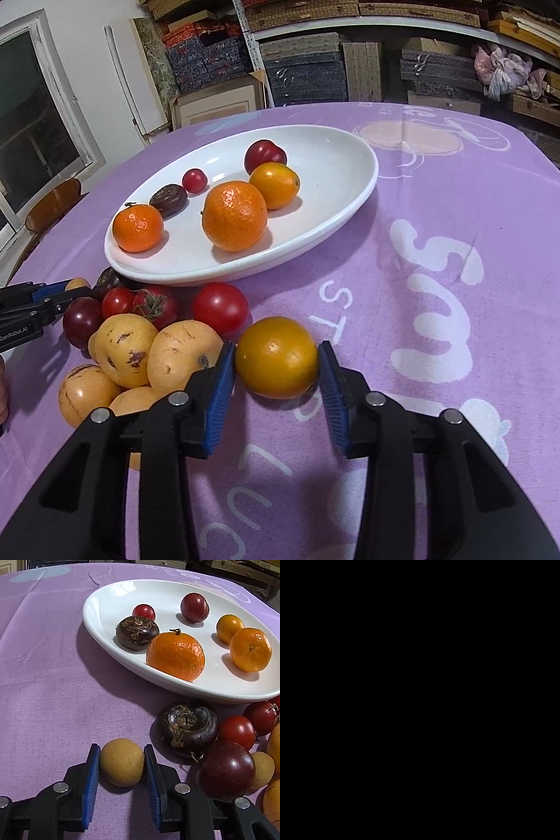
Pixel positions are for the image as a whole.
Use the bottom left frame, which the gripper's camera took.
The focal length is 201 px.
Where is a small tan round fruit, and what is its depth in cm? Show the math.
Location: (121, 761)
Endpoints: (120, 787), (123, 737)
Apparent size = √((123 − 120)² + (787 − 737)²) = 50 px
Real size ≈ 2.8 cm
Distance = focal length × real size ÷ apparent size = 201 × 2.8 ÷ 50 = 11.3 cm
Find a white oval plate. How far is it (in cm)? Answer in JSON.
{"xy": [186, 686], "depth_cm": 12.9}
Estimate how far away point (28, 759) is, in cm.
12.3
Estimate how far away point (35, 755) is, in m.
0.12
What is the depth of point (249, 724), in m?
0.12
